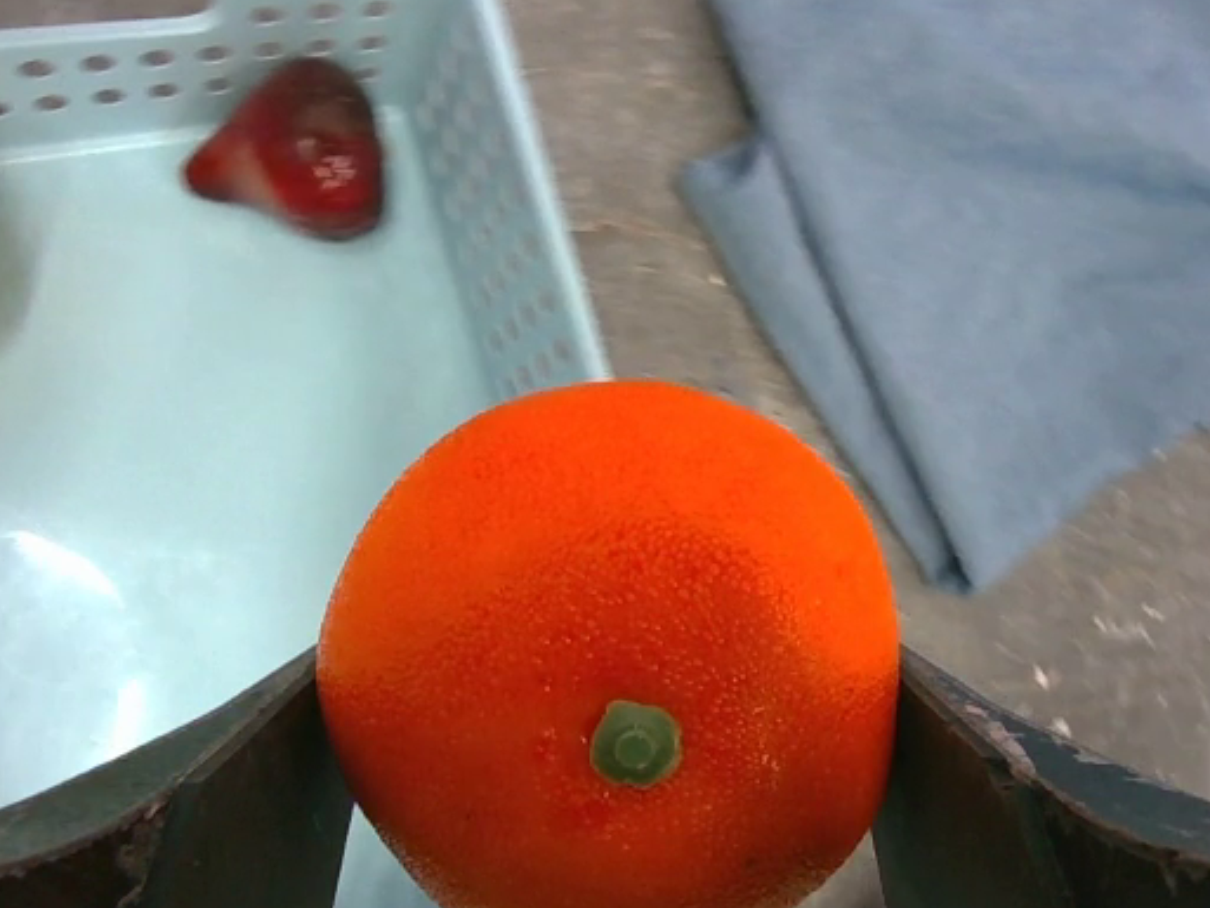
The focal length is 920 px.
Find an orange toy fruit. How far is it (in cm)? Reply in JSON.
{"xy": [605, 656], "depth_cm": 9.9}
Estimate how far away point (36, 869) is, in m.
0.063
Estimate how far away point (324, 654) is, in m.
0.113
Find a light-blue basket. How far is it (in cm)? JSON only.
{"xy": [114, 501], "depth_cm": 26.9}
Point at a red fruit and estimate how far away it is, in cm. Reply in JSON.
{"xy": [296, 154], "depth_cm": 25.2}
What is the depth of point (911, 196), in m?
0.363
